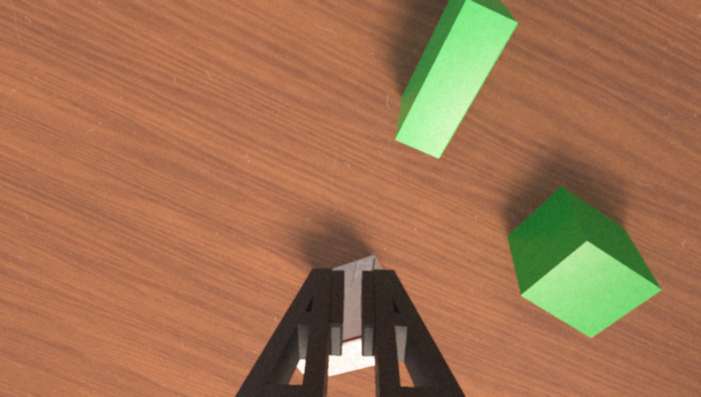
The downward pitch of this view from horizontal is 57°.
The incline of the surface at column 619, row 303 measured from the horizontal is 0°.
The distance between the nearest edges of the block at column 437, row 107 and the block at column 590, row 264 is 3.1in.
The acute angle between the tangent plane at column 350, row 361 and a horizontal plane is 0°.
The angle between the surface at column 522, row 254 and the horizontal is 90°.
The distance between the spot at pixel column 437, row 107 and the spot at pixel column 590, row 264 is 4.2in.
